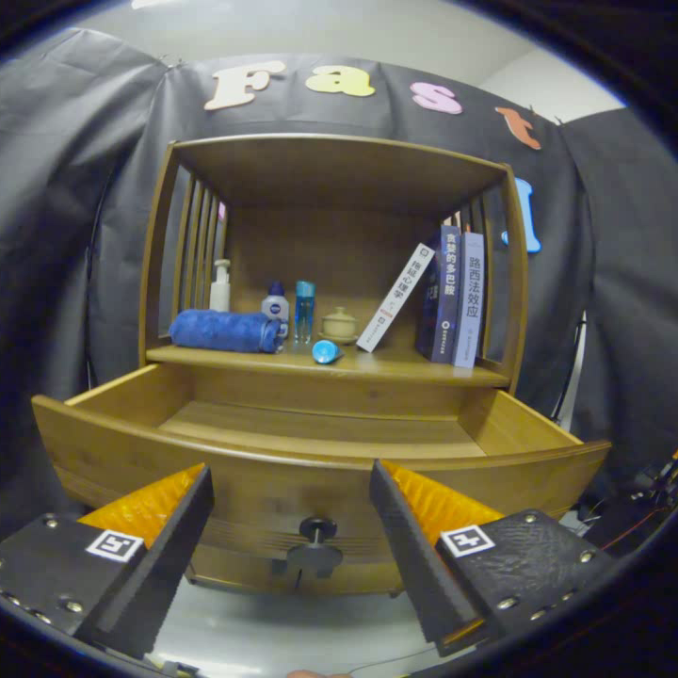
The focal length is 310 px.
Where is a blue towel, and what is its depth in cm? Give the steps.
Pixel: (243, 332)
Endpoints: (170, 327), (278, 335)
Apparent size = sqrt((278 - 170)^2 + (335 - 327)^2) = 108 px
Physical size ≈ 16.6 cm
Distance = focal length * physical size / apparent size = 310 * 16.6 / 108 = 47.6 cm
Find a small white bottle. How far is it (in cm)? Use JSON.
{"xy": [217, 299], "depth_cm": 62.4}
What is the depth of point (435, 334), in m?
0.474
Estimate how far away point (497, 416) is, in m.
0.353
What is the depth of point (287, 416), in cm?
48.1
